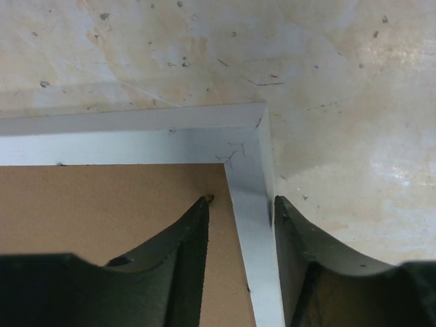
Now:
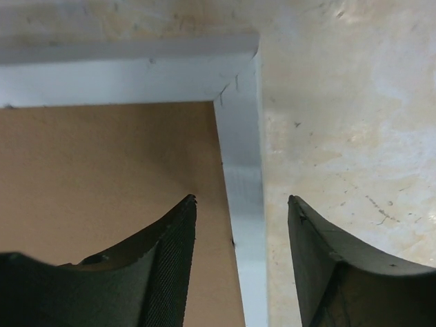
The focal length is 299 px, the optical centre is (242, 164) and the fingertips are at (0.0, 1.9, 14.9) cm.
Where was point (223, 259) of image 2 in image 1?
[240, 303]
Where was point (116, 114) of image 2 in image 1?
[144, 171]
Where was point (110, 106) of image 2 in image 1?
[138, 165]
